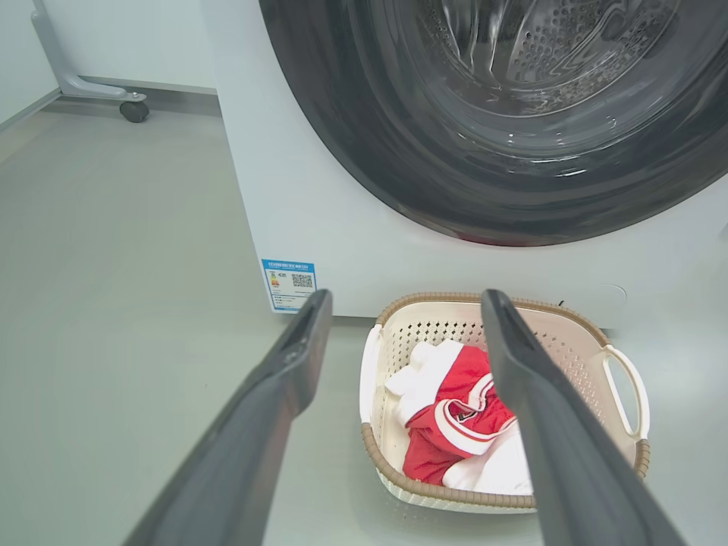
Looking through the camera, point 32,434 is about 493 mm away.
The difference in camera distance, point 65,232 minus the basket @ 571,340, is 321 mm.
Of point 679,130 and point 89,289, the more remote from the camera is point 89,289.
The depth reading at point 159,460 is 475 mm.
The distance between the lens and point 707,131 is 329 mm.
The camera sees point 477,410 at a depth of 421 mm.
